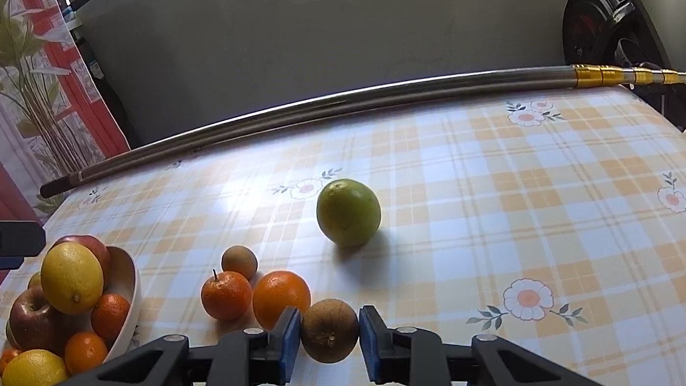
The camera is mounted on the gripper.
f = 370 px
Q: Judging by the photo, is the lemon at (72, 277) more to the left or more to the right than the smaller brown fruit at (239, 261)?
A: Left.
Q: Pretend the robot grabs the lemon at (72, 277) and brings it to the green fruit at (349, 212). Does the gripper carry it left or right in the frame?
A: Right.
Q: Hey, in this wrist-cam shot, is the lemon at (72, 277) down or up from the green fruit at (349, 212)?
A: Down.
Q: right or left: where does the bowl at (124, 273) have to go to get to the green fruit at (349, 212)?
A: Right.
Q: Is the green fruit at (349, 212) less than 3 cm in width?
A: Nope.
